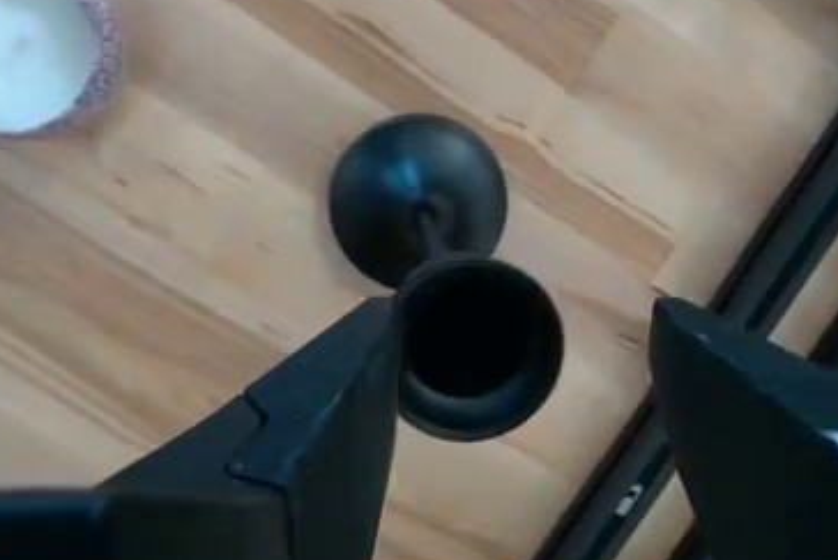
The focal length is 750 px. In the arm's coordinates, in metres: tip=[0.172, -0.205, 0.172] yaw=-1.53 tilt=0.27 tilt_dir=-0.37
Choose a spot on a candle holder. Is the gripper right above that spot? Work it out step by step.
Candle holder: at (420, 199)
Going straight down, the gripper lands at: (515, 286)
Error right in the image ≈ -0.010 m
Error up in the image ≈ -0.003 m
Image right, in the arm's axes = (cos(yaw), sin(yaw)) = (cos(-1.53), sin(-1.53)) = (0.041, -0.999)
Image up, in the arm's axes = (-sin(yaw), cos(yaw)) = (0.999, 0.041)
Move = error right · image right + error up · image up = -0.010 · (0.041, -0.999) + (-0.003) · (0.999, 0.041) = (-0.003, 0.010) m
Goal = tip + move = (0.172, -0.205) + (-0.003, 0.010) = (0.169, -0.195) m
Distance to move = √((-0.003)² + 0.010²) = 0.010 m
Lined up (within 0.02 m)? 0.010 < 0.02, so yes
